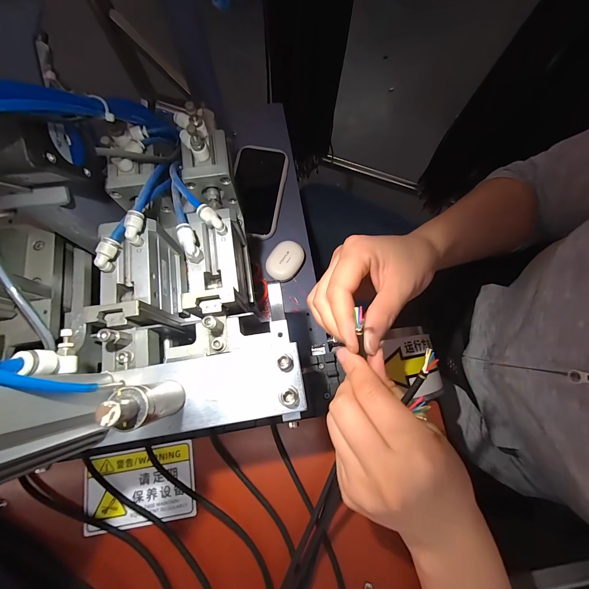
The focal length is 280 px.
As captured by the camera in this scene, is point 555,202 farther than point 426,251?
Yes

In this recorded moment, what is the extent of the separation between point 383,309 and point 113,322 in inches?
7.77

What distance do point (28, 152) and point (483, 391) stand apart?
399 mm

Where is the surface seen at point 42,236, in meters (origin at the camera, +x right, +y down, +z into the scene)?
(-0.231, -0.053, 0.256)

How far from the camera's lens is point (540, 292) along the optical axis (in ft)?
0.694

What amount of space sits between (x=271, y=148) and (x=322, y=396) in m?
0.387

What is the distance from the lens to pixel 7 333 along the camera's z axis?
9.17 inches

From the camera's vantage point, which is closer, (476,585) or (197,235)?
(476,585)

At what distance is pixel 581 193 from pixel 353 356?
0.794 ft

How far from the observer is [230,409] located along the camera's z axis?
16.2cm

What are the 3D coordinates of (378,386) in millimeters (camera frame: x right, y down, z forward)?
(47, 51, 155)

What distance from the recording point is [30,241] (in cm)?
25.2

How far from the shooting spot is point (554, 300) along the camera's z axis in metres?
0.200

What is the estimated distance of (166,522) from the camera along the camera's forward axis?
0.213 meters

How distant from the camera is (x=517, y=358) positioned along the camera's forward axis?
0.213 metres

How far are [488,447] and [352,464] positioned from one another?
248mm

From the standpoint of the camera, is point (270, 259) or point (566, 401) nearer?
point (566, 401)

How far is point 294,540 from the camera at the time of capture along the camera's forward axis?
0.210 m

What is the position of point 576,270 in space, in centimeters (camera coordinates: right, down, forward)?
(19.4, -1.6, 19.1)

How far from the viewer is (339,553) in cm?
21.4

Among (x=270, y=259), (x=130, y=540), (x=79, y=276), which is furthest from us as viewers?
(x=270, y=259)

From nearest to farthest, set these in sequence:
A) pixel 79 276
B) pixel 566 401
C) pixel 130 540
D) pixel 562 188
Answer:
pixel 566 401 → pixel 130 540 → pixel 562 188 → pixel 79 276

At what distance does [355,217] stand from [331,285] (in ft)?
1.209
